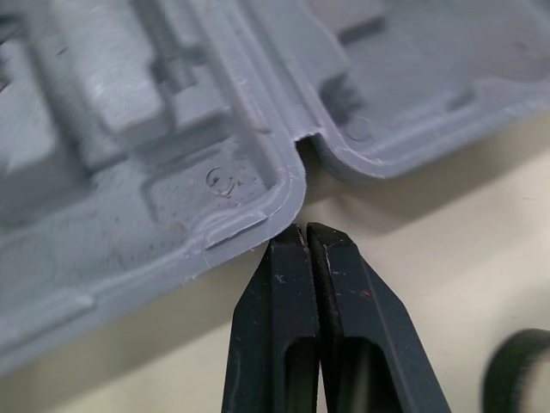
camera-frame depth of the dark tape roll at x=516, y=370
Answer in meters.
0.093
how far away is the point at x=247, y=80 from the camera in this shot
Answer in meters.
0.084
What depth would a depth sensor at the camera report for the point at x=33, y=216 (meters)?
0.095
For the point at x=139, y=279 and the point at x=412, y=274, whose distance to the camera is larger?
point at x=412, y=274
